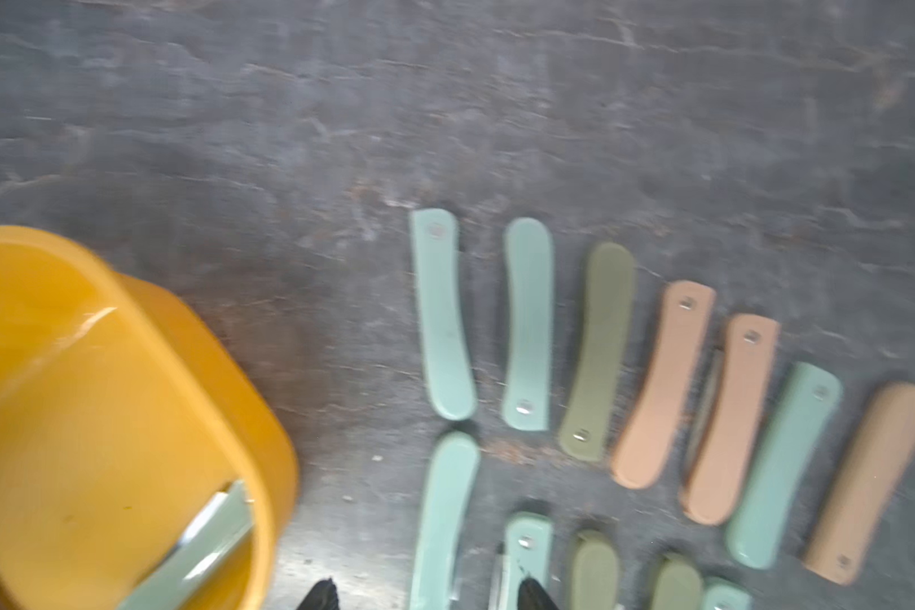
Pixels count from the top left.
<question>Before I do anything, I need to know how wide the laid-out knives at pixel [660, 380] is.
(A) 2.2 centimetres
(B) 1.1 centimetres</question>
<answer>A</answer>
<question>How long would the laid-out knives at pixel [660, 380] be if I held it up to a ruler?
(A) 10.1 centimetres
(B) 4.8 centimetres</question>
<answer>A</answer>
